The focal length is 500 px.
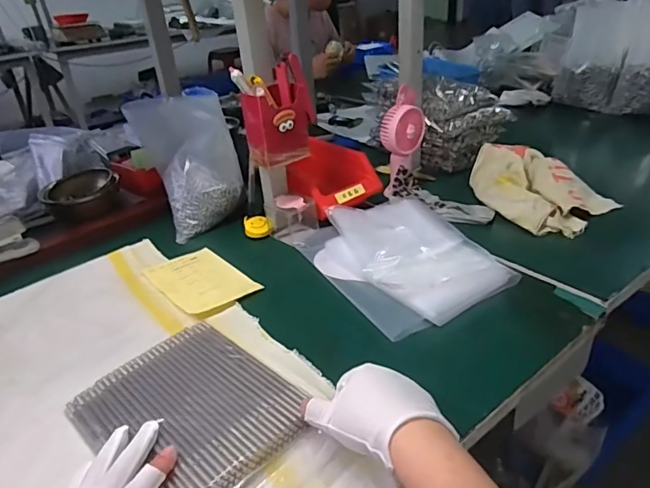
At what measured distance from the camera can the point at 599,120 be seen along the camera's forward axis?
120.5 cm

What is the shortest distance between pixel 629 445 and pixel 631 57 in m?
1.107

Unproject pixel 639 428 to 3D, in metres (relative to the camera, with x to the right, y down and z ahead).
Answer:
(0.933, 0.545, 1.466)

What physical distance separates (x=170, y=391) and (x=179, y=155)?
424mm

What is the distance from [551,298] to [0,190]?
927 millimetres

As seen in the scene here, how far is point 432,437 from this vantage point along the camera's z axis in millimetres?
329

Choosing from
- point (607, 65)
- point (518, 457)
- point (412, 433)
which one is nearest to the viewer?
point (412, 433)

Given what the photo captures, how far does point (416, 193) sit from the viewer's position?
812 mm

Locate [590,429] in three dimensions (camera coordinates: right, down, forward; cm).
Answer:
(40.5, 28.3, 75.6)

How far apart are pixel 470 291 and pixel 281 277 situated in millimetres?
243

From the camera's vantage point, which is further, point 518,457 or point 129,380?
point 518,457

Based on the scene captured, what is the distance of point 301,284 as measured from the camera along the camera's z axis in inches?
24.78

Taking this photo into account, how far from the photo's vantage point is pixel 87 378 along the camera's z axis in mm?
535

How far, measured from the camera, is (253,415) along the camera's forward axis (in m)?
0.436

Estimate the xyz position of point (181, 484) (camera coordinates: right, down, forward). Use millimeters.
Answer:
(-111, 187, 385)

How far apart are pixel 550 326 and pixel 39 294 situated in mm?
653

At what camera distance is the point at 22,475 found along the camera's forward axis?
1.427 feet

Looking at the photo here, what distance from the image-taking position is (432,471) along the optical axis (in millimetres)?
316

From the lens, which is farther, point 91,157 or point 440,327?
point 91,157

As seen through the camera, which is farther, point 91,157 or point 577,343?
point 91,157

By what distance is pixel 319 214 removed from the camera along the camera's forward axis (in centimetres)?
74.4

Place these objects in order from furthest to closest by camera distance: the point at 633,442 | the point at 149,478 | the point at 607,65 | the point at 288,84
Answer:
1. the point at 633,442
2. the point at 607,65
3. the point at 288,84
4. the point at 149,478

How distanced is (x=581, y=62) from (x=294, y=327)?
105.4cm
